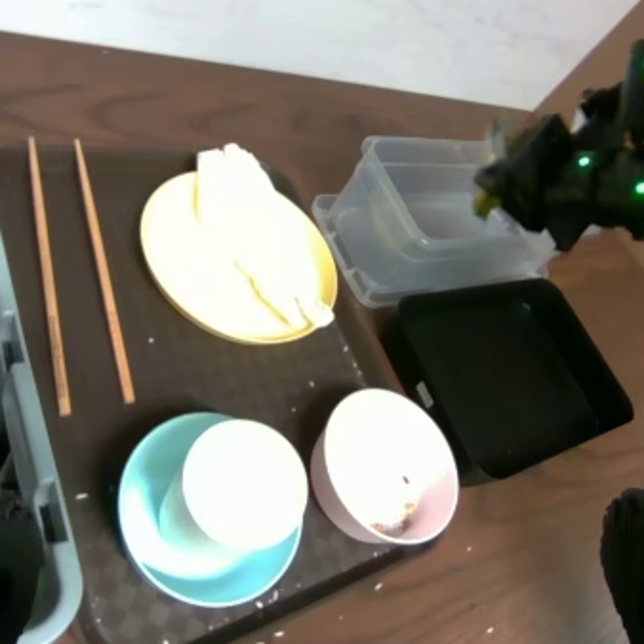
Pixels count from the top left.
What depth direction, closer to the camera or farther from it, takes the yellow plate at <204, 286> to the white cup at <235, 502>?
Closer
Express, in the camera's frame, the shift needed to bring the light blue bowl at <235, 583> to the location of the yellow plate at <204, 286>: left/right, up/down, forward/back. In centimetres, please.
Left: 4.3cm, up: 19.0cm and forward: 13.8cm
Image-space vertical direction of the yellow plate at <204, 286> relative to the white cup: up or down?
Up
Is the white cup less than 20cm in width?
Yes
